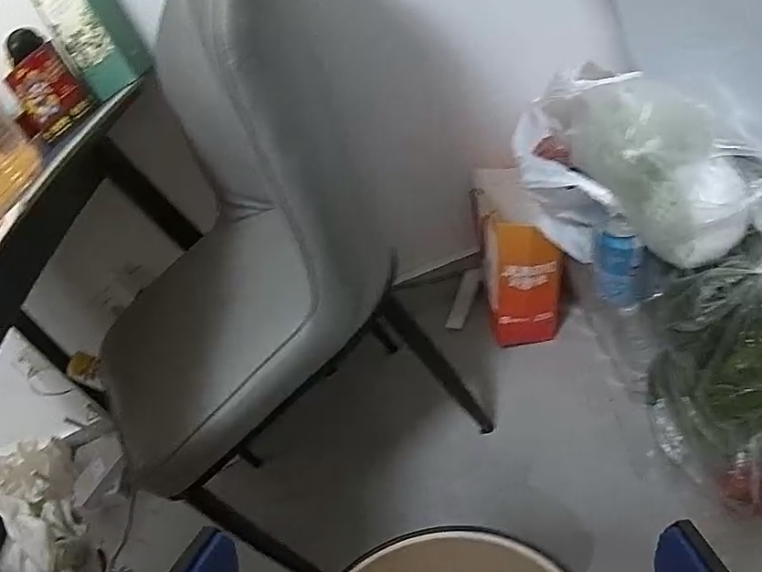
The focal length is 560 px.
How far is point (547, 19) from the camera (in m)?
0.785
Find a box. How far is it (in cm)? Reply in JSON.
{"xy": [523, 261], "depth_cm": 89.3}
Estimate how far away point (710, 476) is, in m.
0.675
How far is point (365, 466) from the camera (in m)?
1.010
